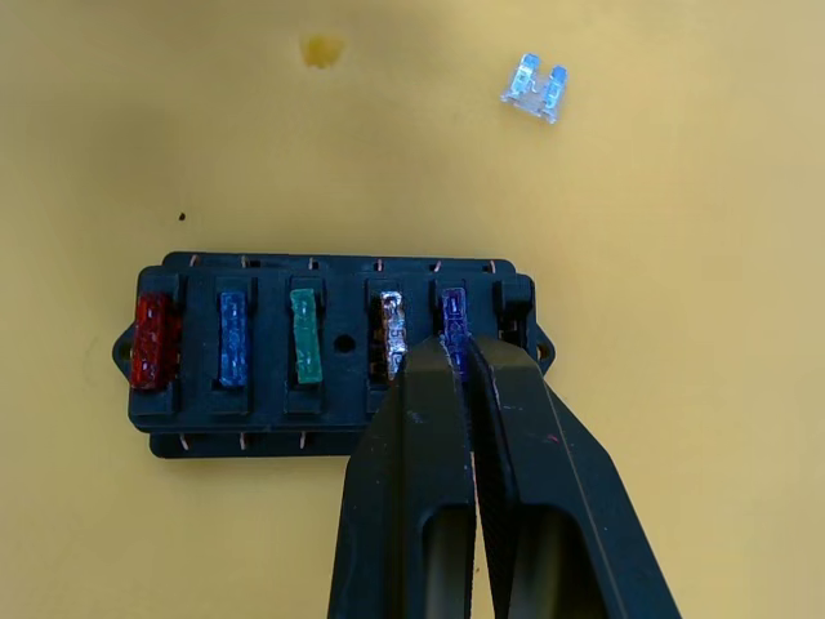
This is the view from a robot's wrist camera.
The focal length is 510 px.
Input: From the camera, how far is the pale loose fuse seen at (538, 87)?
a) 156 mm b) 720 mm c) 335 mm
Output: a)
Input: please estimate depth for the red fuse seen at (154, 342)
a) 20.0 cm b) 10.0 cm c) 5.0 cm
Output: b)
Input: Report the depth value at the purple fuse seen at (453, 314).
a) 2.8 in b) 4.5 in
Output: b)
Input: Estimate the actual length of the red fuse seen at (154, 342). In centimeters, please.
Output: 1.9 cm
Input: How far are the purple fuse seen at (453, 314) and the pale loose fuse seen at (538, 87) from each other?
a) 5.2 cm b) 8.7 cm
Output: b)
